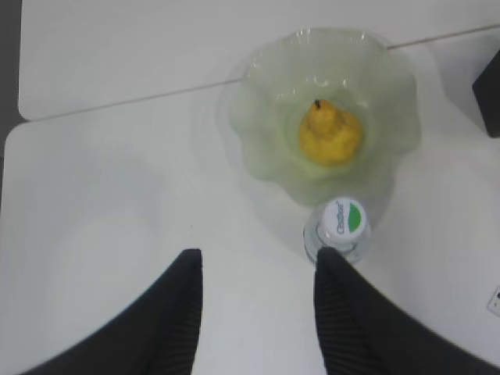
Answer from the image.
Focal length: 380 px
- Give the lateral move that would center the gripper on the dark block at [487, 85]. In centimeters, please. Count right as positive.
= 26.9
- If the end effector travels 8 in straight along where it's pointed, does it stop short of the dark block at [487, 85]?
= Yes.
